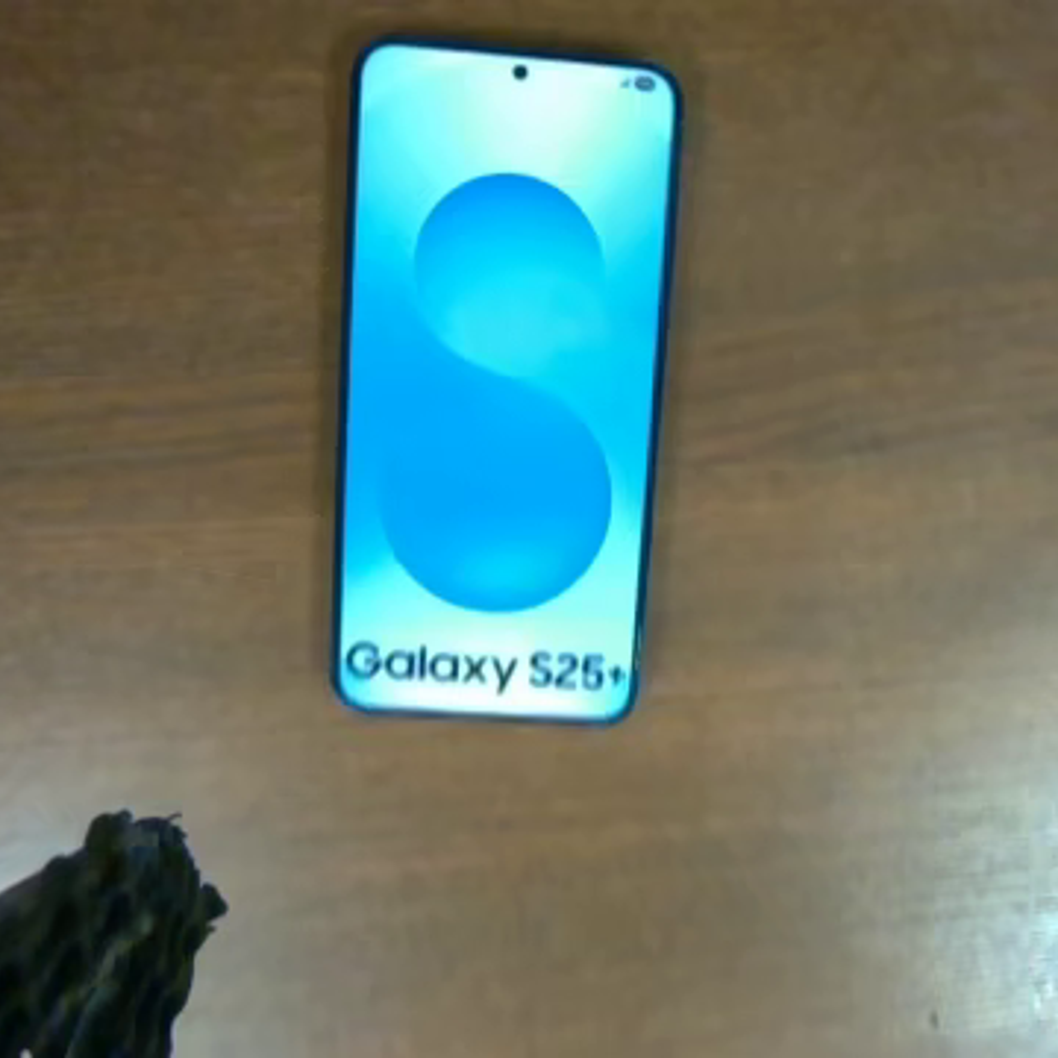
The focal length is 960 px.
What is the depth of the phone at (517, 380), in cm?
23.3
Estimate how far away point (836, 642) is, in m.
0.25
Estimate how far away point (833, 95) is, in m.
0.24
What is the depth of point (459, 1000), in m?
0.26
